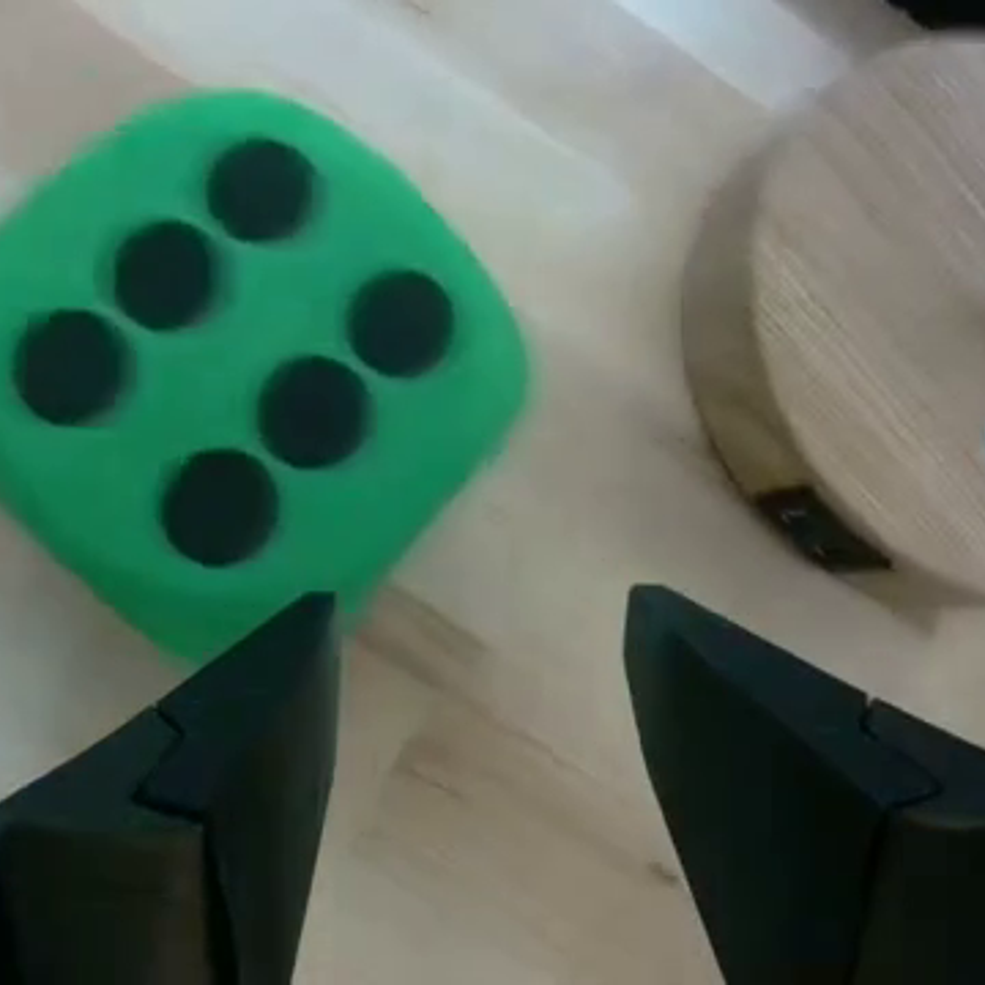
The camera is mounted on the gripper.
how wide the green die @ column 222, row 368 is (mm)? 74
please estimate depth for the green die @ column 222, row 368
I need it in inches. 5.0
